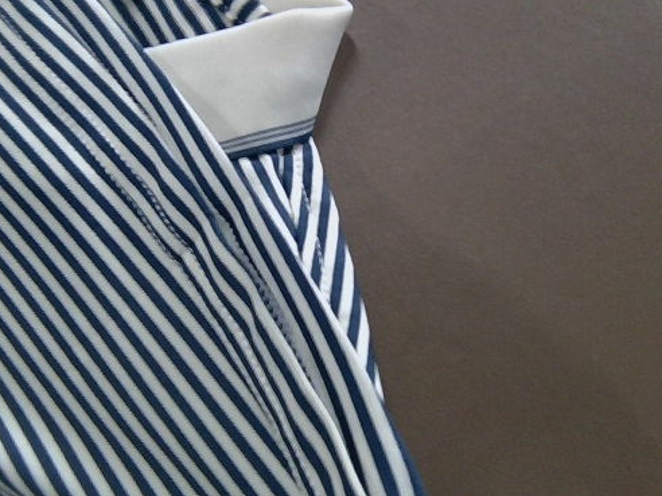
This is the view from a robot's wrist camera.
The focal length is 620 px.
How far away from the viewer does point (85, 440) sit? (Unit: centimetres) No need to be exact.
18 cm.
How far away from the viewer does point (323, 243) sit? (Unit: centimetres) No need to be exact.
19 cm.
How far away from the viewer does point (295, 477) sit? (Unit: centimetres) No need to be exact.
17 cm.
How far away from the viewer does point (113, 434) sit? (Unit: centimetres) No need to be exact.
18 cm.
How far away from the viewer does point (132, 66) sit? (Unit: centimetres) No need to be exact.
19 cm.
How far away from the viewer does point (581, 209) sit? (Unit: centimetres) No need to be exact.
19 cm.
